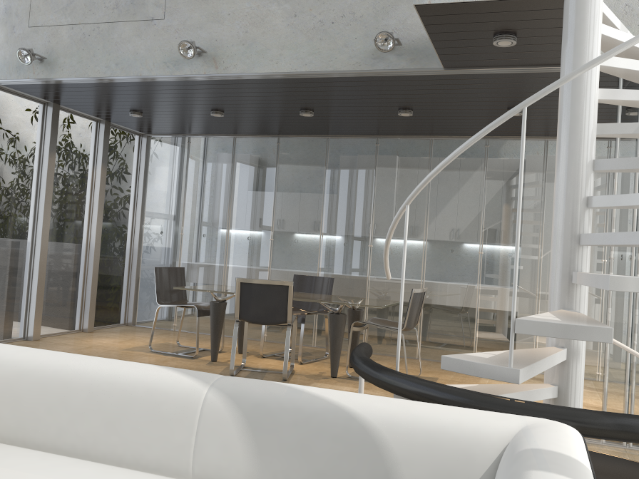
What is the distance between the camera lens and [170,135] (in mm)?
8810

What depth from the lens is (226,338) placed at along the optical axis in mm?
8329

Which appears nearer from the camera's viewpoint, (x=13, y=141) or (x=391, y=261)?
(x=13, y=141)

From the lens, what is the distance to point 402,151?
305 inches

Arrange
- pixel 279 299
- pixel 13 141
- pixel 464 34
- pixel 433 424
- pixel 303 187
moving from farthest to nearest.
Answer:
pixel 303 187, pixel 13 141, pixel 279 299, pixel 464 34, pixel 433 424

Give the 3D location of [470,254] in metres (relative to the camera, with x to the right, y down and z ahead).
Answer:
(1.77, 0.17, 7.41)

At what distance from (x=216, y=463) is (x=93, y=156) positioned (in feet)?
21.7

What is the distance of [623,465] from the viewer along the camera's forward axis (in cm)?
413

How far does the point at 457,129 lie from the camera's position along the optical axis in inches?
279

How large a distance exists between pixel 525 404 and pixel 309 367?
14.4 ft

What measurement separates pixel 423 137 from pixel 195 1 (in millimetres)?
3250

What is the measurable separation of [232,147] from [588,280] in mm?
6357

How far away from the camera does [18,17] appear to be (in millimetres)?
6255

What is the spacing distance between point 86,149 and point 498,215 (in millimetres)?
5117

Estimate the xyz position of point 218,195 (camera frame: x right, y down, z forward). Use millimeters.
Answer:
(-1363, -594, 8567)

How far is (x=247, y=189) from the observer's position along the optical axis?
8421 mm

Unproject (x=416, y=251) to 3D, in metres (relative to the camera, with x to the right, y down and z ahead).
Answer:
(1.18, 0.14, 7.66)

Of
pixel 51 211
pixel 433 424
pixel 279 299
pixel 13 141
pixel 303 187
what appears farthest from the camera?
pixel 303 187

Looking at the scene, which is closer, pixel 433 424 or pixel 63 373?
pixel 433 424

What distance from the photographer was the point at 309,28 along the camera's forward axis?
5.24 m

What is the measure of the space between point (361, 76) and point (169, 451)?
3.74 metres

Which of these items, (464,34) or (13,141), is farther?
(13,141)

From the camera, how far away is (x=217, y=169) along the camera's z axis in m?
8.58
